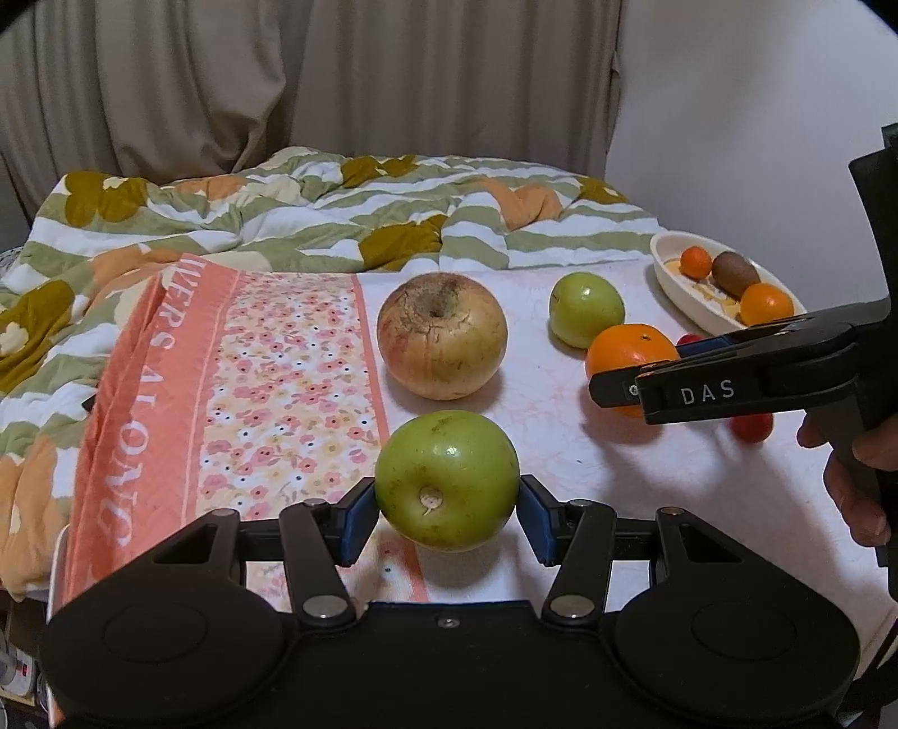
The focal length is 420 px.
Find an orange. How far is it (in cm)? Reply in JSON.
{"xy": [624, 345], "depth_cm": 21.6}
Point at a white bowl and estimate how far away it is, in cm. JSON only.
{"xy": [702, 302], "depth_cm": 29.2}
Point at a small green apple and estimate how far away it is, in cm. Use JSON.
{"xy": [447, 471], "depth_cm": 12.8}
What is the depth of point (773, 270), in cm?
76.2
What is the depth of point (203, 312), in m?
0.291
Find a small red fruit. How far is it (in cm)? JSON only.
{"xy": [752, 429], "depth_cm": 22.9}
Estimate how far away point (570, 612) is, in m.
0.060
